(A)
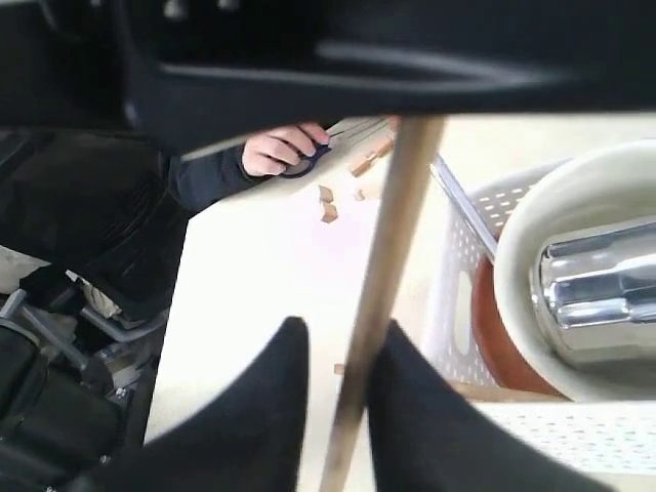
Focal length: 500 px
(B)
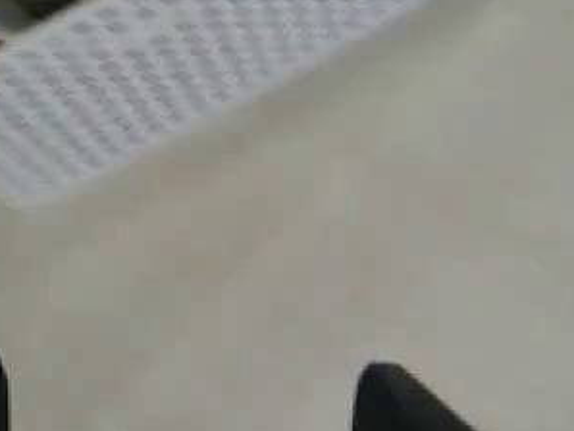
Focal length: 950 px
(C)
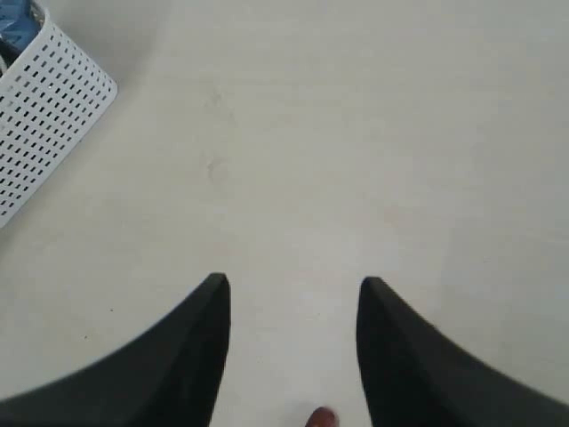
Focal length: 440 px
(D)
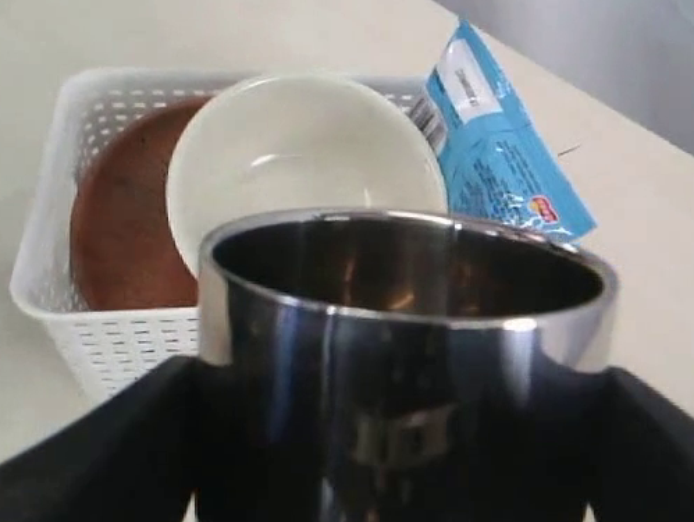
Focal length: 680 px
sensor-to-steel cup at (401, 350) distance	8.4 centimetres
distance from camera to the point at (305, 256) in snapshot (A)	53.2 centimetres
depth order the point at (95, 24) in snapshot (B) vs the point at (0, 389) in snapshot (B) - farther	the point at (95, 24) in snapshot (B)
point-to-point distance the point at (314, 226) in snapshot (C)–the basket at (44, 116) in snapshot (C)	24.2 centimetres
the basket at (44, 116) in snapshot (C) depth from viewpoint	36.1 centimetres
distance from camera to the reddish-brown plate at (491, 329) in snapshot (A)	28.4 centimetres
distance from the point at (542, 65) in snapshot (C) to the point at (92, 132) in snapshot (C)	35.4 centimetres
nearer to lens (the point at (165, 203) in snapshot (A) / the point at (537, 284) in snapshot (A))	the point at (537, 284) in snapshot (A)
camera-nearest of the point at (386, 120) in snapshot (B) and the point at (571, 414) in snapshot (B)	the point at (571, 414) in snapshot (B)
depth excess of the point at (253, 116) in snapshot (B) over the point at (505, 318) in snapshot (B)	5.5 centimetres
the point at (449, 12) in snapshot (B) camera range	37.2 centimetres
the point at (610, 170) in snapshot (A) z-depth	25.0 centimetres
